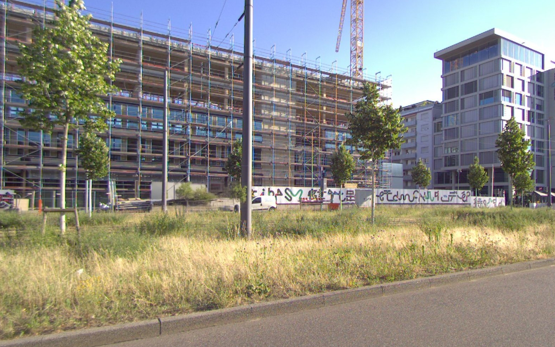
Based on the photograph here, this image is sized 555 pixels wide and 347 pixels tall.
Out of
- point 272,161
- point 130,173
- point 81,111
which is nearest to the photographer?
point 81,111

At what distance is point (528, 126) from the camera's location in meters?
76.1

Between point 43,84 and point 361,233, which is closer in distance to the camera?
point 43,84

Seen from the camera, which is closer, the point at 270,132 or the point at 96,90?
the point at 96,90

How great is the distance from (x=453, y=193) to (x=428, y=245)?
171 feet

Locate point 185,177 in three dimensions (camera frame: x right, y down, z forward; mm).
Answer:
(-11606, 462, 44834)

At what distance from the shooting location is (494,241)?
836cm

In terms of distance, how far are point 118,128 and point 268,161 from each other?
63.4 feet

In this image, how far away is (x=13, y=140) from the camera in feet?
123

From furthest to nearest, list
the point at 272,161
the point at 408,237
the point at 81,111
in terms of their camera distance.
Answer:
the point at 272,161
the point at 81,111
the point at 408,237

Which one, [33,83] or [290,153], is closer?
[33,83]

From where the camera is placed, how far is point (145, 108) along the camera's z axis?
143 ft

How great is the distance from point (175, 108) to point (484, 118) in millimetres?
63592

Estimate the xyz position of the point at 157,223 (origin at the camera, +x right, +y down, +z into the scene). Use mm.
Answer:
(-4135, 1678, 12263)

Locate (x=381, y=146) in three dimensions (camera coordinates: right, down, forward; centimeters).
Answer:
(401, -98, 1333)

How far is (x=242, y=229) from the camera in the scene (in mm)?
10815

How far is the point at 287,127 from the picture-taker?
52651mm

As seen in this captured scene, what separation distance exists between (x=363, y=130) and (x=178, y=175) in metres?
35.2

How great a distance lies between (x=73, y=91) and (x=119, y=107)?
35.2 meters

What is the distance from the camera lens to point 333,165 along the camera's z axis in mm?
31308

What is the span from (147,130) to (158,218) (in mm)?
33932

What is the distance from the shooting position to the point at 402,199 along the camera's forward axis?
166 feet

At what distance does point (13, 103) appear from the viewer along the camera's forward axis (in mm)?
36521
